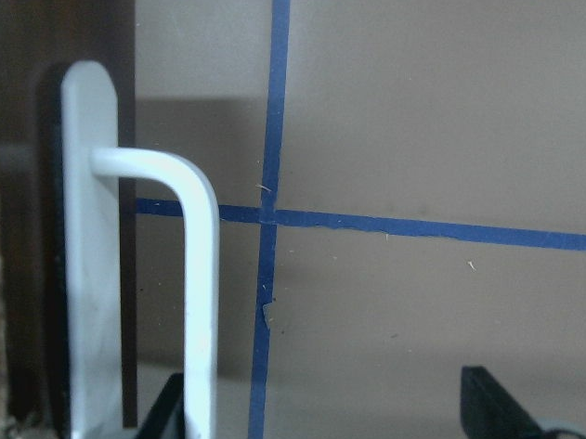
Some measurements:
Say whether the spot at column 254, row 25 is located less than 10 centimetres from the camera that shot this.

No.

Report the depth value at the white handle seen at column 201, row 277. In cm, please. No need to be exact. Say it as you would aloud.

Thirteen centimetres.

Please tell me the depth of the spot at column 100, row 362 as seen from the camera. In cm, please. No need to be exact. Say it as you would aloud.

Thirteen centimetres.

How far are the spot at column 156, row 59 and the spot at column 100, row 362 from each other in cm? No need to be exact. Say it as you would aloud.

Nineteen centimetres.

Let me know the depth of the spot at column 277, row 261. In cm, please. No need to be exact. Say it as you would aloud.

Twenty-six centimetres.

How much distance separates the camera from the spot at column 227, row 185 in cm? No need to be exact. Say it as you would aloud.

Twenty-six centimetres.

